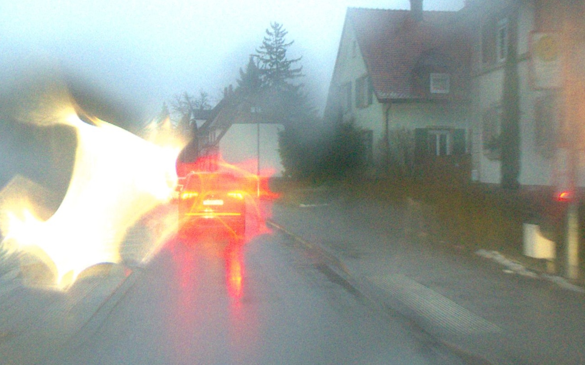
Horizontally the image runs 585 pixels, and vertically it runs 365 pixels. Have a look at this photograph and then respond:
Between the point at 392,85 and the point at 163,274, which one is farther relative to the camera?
the point at 392,85

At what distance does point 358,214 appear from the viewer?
937 inches

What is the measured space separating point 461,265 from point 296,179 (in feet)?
88.0

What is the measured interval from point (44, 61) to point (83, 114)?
0.98 meters

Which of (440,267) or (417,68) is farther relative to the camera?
(417,68)

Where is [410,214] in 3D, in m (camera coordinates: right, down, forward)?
(2.94, 0.75, 18.57)

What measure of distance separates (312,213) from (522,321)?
87.0 ft

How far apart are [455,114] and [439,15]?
719 cm

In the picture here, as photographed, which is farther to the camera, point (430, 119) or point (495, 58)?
point (430, 119)

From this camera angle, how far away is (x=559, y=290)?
10364mm

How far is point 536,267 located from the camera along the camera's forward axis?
11.4 meters

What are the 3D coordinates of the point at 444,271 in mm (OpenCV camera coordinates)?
(2379, 1330, 11695)

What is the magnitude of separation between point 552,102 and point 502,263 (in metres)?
9.65

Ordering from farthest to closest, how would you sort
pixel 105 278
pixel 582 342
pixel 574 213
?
pixel 105 278 > pixel 574 213 > pixel 582 342

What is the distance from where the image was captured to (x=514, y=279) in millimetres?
10524

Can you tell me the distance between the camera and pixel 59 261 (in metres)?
11.4

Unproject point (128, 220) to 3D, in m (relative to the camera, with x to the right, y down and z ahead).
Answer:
(-2.64, 0.59, 11.73)

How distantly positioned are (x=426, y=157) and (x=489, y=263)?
22376 mm

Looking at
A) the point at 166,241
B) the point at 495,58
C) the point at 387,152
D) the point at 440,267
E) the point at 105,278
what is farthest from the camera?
the point at 387,152

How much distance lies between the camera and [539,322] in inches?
306

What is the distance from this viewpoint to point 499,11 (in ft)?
78.4

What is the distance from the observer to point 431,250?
46.1 ft

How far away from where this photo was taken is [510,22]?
22892 millimetres
